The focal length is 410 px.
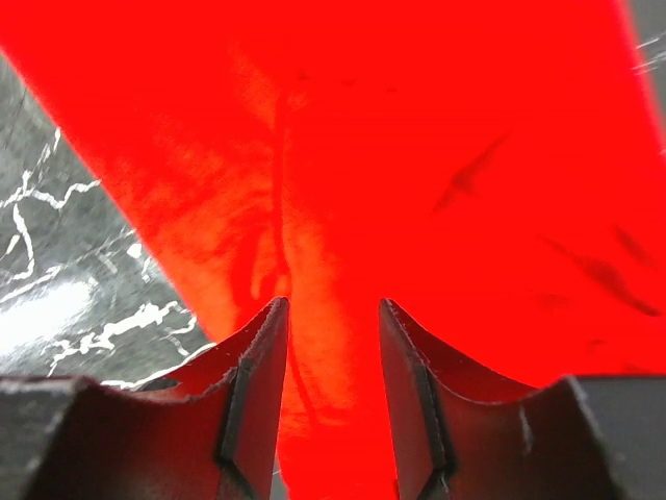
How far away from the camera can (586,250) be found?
0.633ft

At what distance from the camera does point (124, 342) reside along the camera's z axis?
0.742 feet

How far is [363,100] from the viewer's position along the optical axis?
0.17m

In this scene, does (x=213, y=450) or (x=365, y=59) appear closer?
(x=213, y=450)

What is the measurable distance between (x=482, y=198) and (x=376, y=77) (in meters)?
0.07

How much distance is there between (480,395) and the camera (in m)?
0.06

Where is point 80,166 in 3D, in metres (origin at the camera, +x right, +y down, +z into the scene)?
(-0.122, -0.042, 0.192)

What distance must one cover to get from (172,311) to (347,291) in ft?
0.31

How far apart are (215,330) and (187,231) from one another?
5.4 centimetres

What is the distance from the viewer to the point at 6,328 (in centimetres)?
22.6

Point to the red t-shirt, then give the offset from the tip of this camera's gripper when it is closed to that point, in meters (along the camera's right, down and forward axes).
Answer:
(416,156), offset (0.037, -0.063, 0.033)

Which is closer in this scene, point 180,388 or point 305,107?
point 180,388

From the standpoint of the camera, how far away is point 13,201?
0.20 metres

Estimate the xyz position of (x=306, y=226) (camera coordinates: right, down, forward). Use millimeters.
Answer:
(-15, -13, 193)

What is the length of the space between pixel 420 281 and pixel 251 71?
4.88 inches

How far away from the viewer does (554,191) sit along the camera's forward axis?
0.604 feet

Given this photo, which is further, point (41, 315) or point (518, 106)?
point (41, 315)

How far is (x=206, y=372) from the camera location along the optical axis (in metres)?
0.08
